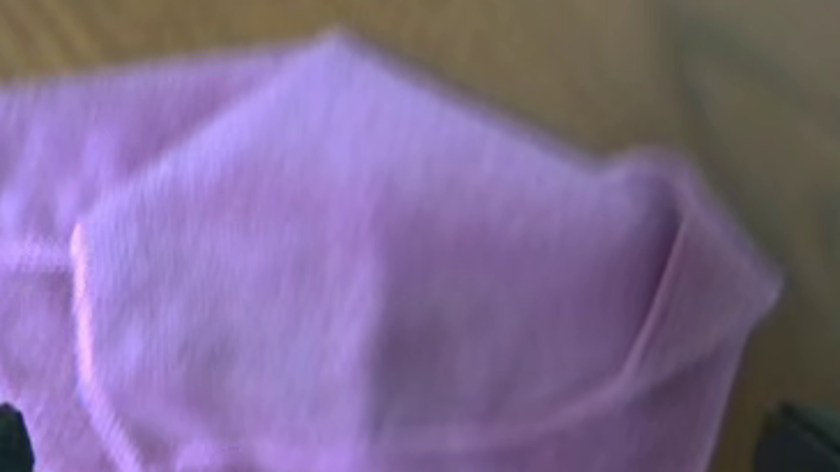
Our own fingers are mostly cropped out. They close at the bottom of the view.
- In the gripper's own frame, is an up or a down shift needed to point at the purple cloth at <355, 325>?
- Down
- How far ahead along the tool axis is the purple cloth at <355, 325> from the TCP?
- 13.1 centimetres
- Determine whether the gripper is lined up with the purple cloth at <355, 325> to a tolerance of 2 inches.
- No
